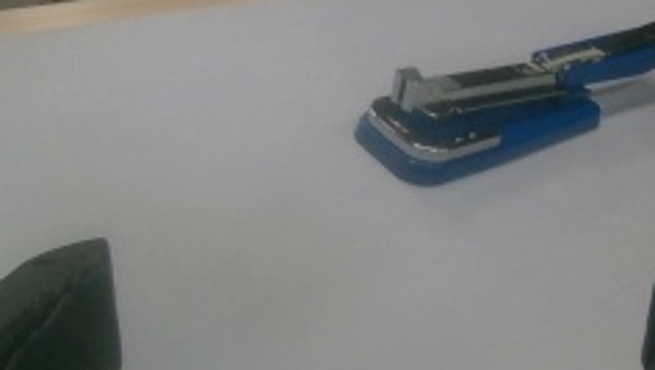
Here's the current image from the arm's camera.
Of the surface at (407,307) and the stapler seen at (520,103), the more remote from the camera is the stapler seen at (520,103).
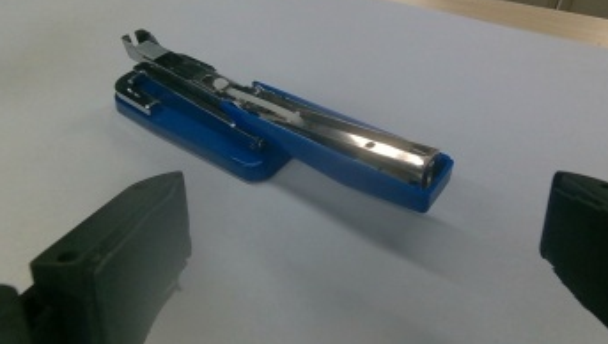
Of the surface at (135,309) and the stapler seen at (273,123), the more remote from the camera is the stapler seen at (273,123).
